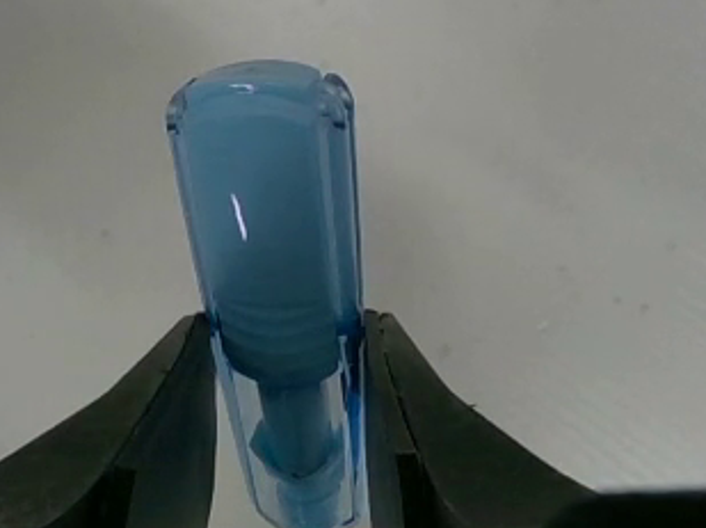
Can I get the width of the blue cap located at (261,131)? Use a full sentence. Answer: The physical width of the blue cap located at (261,131) comes out to 2.4 centimeters.
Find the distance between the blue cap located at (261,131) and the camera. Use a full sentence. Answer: The estimated depth of the blue cap located at (261,131) from the camera is 12.8 centimeters.
